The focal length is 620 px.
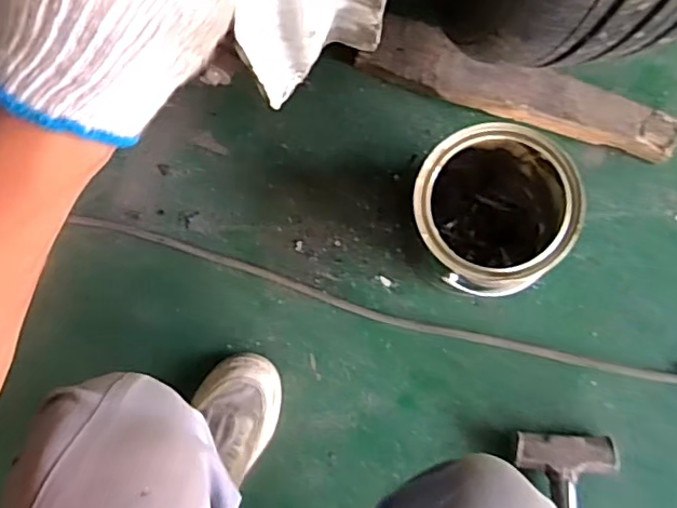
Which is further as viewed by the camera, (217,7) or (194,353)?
(194,353)

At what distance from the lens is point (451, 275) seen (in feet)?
2.155

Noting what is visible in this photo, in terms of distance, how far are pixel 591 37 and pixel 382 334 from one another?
0.400 meters

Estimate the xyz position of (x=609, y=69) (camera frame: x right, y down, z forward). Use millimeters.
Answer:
(338, -231, 846)

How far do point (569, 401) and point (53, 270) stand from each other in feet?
2.162

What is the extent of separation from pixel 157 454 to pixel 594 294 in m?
0.607

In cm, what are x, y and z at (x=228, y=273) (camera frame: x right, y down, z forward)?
(-14.8, 2.8, 80.3)

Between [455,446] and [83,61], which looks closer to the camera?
[83,61]

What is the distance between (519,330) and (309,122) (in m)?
0.371

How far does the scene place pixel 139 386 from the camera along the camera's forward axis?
1.147 ft

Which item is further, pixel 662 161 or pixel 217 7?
pixel 662 161

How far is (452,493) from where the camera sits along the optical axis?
1.589 ft

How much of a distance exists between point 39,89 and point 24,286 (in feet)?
0.283

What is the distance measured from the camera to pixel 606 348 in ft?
2.497

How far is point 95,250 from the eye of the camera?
792mm

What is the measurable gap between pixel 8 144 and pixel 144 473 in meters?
0.196

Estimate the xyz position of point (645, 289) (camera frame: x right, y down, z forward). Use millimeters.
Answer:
(354, 44, 772)

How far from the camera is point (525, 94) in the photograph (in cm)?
78.1

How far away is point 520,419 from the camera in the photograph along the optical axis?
75.8 centimetres

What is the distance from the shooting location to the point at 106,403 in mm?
331

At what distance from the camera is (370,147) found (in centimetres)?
82.5
